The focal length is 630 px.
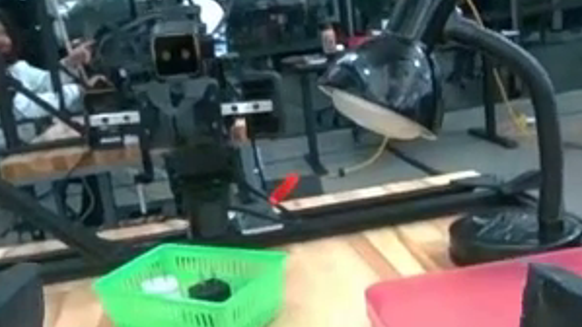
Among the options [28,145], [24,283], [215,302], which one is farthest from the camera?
[28,145]

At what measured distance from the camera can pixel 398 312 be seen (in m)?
0.472

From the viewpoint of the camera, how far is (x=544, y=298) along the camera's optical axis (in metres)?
0.104

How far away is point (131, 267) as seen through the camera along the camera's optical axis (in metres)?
0.610

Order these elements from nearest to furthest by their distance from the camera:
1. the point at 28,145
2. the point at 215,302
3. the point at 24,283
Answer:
the point at 24,283, the point at 215,302, the point at 28,145

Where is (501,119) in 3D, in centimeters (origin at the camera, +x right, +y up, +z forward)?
(150.4, 31.1, 473.8)

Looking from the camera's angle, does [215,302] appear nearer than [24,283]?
No

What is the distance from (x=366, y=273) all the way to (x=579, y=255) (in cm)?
23.0

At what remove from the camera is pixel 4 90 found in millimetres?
2025

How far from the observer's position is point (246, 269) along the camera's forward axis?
0.612 m

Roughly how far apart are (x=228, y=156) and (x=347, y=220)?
9.51 inches

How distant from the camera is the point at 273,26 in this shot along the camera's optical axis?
4554 mm

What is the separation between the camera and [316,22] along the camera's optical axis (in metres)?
4.598

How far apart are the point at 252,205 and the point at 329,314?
0.943 feet

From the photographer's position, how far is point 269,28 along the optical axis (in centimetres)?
455.0

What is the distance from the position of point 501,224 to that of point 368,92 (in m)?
0.203

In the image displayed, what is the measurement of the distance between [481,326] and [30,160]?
1.517 metres

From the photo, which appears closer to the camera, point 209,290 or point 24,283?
point 24,283

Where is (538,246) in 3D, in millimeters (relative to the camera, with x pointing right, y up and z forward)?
(232, -79, 616)

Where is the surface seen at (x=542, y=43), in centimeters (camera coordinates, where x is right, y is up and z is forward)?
(183.1, 87.5, 486.6)

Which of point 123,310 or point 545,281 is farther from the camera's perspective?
point 123,310

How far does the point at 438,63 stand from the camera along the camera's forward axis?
643mm

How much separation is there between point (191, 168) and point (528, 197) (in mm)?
424
